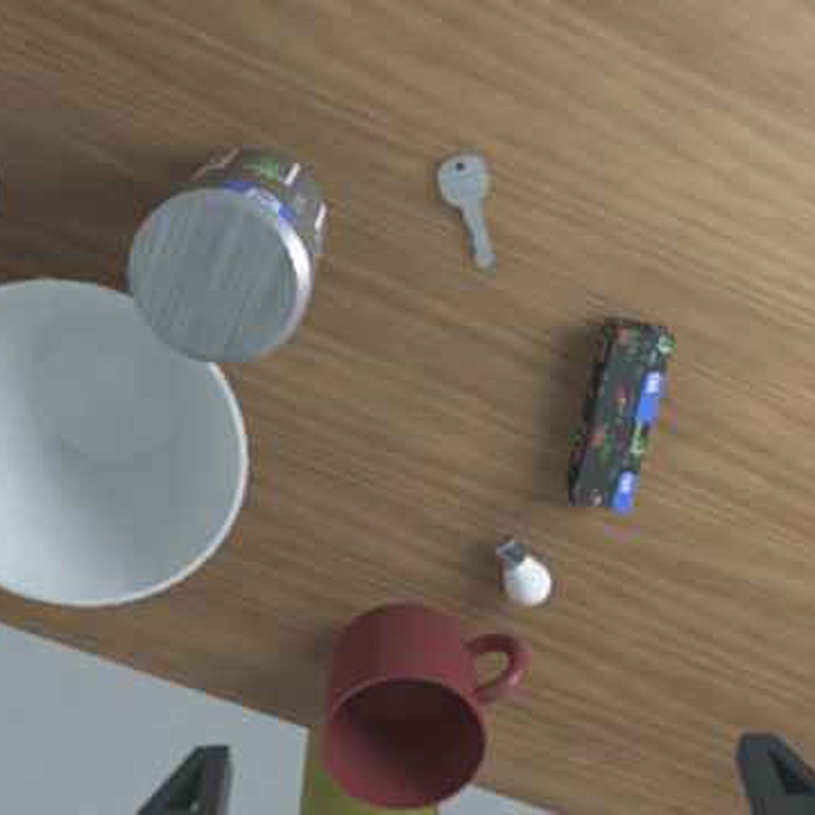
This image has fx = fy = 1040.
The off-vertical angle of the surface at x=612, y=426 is 90 degrees.
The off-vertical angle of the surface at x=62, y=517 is 31 degrees.
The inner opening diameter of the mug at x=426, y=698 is 80 millimetres.
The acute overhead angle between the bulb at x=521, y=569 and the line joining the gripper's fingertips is 63 degrees.
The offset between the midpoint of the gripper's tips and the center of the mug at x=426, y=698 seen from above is 244 millimetres.
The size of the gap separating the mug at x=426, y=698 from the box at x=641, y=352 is 79 millimetres.
